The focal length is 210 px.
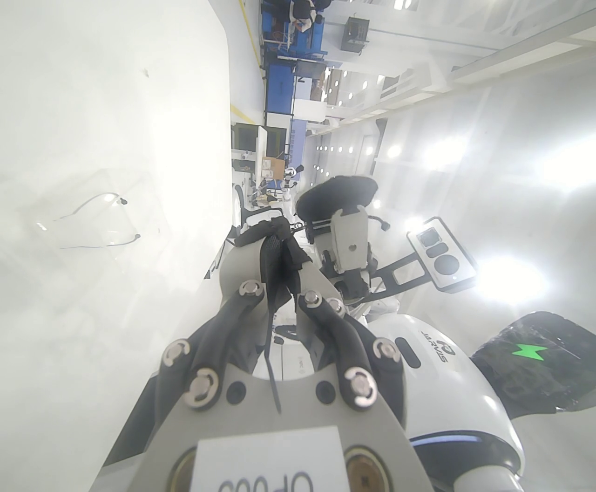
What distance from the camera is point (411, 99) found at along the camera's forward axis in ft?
14.93

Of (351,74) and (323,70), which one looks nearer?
(323,70)

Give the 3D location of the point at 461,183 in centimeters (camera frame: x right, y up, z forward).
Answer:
(324.3, 113.3, 386.1)

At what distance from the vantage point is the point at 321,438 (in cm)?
5.2

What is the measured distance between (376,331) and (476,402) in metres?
0.19

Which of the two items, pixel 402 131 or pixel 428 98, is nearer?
pixel 428 98

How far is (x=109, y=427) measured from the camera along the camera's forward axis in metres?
0.25

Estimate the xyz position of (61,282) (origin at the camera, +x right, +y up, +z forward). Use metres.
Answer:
(-0.196, -0.033, 0.180)

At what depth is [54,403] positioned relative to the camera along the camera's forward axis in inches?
7.14

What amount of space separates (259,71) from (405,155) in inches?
151.18

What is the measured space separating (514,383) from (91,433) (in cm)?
72.7

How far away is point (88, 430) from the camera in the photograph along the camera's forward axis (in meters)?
0.22

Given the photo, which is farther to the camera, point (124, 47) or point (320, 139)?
point (320, 139)

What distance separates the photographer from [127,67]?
23.9 centimetres

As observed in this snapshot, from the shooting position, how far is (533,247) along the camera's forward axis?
297.4 centimetres

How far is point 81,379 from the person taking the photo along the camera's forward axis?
8.12 inches

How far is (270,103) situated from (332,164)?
8.076ft
